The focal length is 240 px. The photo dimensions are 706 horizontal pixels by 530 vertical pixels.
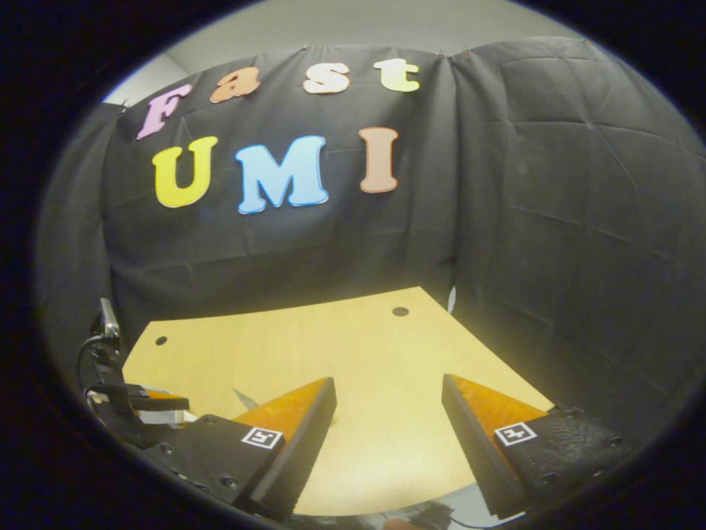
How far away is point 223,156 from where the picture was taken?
72.8 cm

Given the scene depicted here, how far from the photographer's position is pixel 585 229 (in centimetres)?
38.3

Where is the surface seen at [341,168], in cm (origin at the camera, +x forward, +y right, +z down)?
(85.4, -5.5, -42.3)

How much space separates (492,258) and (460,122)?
2.129 ft

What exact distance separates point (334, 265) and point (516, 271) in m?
0.677

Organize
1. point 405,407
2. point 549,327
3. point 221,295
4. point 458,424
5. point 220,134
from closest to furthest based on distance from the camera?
point 458,424 < point 405,407 < point 549,327 < point 220,134 < point 221,295

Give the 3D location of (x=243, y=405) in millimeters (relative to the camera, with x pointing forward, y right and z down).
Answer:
(387, -255, 336)

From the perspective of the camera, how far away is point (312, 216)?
0.885m

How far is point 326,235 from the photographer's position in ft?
3.005

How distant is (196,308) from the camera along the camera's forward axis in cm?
86.6

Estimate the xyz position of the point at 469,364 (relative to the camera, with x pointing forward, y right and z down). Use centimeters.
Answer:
(46.2, 26.7, 26.7)

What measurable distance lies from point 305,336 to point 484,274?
644 millimetres

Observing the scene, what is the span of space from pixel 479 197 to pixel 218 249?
101.6cm

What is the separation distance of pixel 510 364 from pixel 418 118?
46.02 inches

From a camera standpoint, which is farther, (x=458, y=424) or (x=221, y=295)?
(x=221, y=295)

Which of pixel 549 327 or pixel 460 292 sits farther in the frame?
pixel 460 292

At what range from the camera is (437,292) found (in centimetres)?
100.6

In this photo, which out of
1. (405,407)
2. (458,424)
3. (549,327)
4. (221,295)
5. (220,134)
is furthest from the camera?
(221,295)

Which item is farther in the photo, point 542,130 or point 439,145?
point 439,145

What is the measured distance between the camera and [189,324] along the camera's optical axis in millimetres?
673

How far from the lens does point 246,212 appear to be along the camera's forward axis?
82.6 cm

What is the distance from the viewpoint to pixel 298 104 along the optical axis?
0.710 meters

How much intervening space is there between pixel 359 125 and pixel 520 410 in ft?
3.387
